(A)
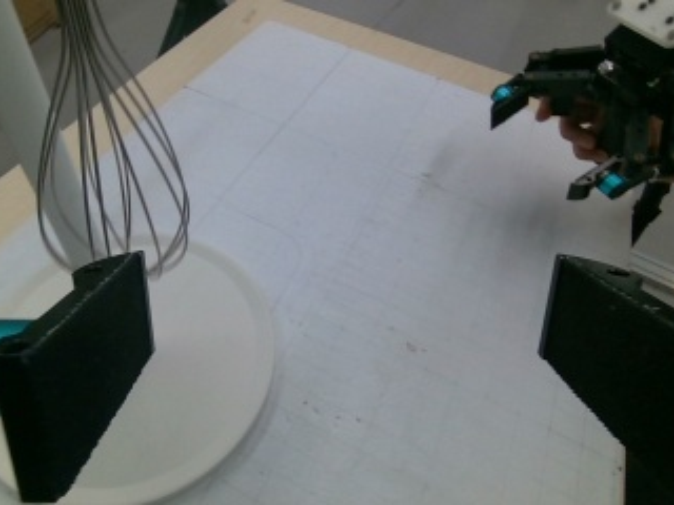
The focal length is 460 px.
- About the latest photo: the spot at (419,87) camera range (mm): 584
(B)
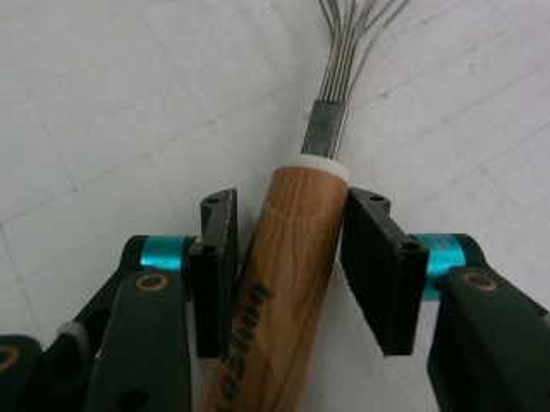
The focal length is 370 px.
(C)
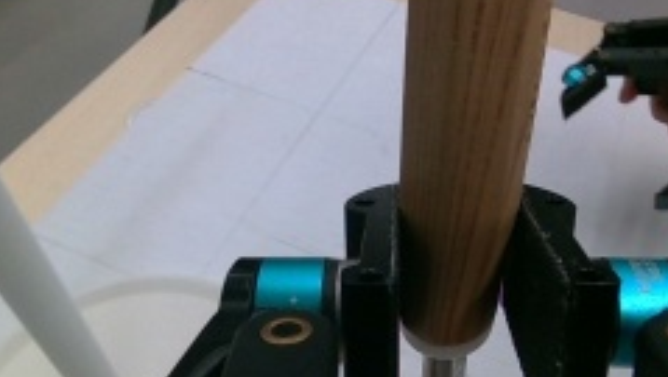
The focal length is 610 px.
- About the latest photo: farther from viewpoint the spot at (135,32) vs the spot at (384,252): spot at (135,32)
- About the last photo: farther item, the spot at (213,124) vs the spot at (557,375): spot at (213,124)
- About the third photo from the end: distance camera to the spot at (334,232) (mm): 422
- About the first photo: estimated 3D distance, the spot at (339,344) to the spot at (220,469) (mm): 124
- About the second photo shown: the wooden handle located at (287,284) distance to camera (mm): 78
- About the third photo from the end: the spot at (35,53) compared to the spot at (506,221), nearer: spot at (506,221)
